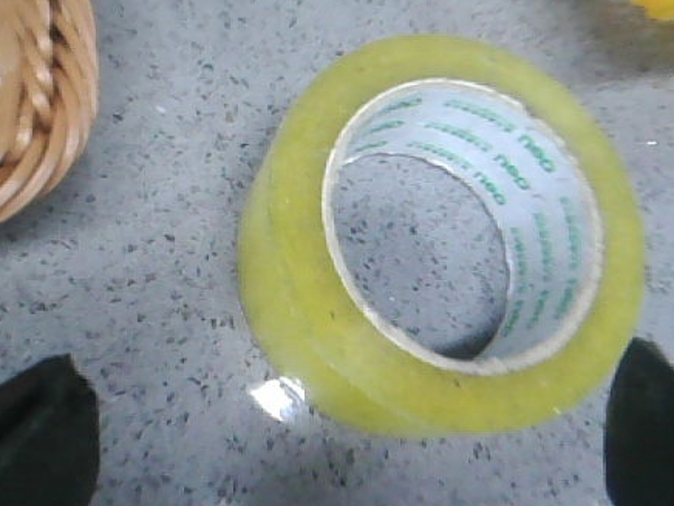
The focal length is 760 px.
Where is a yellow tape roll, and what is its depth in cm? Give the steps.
Location: (450, 102)
Edges: (240, 235), (642, 235)
Size in pixels = 642 - 240 = 402 px
Real size ≈ 11.5 cm
Depth = focal length × real size / size in pixels = 760 × 11.5 / 402 = 21.7 cm
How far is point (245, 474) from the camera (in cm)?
21.2
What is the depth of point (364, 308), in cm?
18.5
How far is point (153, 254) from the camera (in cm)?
22.1
